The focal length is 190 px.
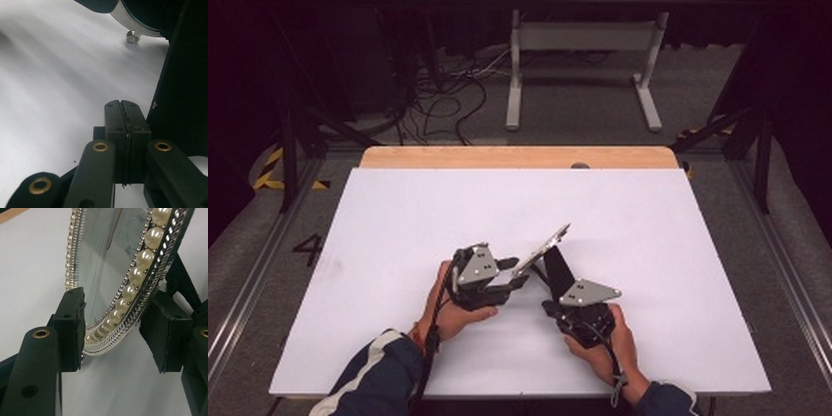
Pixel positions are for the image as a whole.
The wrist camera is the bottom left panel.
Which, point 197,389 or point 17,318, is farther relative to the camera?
point 17,318

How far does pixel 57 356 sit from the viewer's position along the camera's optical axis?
0.213 feet

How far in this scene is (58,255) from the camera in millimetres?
266

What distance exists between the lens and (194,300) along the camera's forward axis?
16.0 centimetres

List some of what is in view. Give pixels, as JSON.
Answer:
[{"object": "pearl-rimmed mirror", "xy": [121, 272]}]

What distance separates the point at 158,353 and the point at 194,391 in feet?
0.075

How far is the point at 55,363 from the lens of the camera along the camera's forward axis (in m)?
0.061

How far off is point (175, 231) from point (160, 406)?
112mm

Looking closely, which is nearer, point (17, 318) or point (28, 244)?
point (17, 318)

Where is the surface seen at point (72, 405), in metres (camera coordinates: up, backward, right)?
(-0.065, -0.132, -0.022)

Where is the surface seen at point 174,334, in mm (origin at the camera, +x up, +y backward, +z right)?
(-9, -78, 29)

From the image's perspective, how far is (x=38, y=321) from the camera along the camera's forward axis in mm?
186

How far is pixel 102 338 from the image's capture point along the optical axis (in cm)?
10.0

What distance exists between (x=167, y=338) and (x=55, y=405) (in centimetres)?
5.0

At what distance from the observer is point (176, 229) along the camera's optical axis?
2.62 inches

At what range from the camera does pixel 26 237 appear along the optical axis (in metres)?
0.313

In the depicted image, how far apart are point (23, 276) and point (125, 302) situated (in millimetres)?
195

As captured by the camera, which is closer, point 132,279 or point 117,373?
point 132,279
